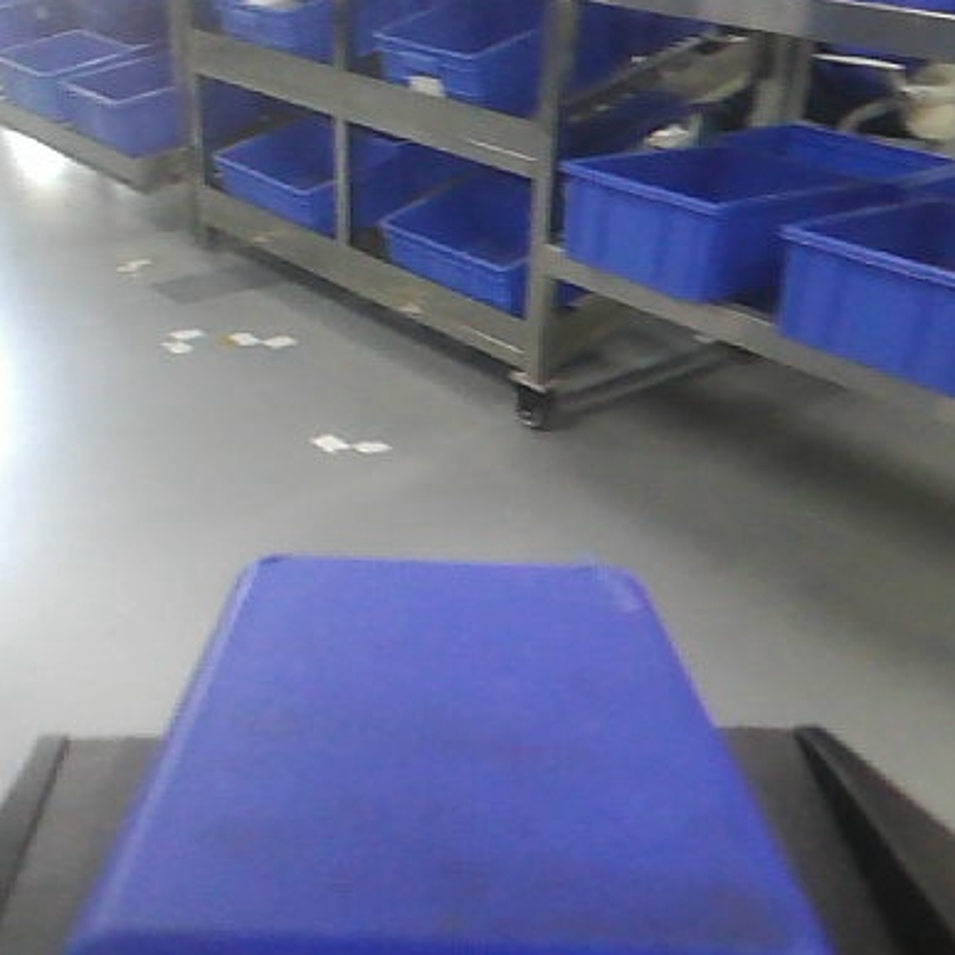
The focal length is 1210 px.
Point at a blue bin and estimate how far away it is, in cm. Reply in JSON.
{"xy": [445, 862], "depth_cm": 7.6}
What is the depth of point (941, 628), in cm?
188.0
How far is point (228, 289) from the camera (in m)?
3.024
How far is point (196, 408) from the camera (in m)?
2.447
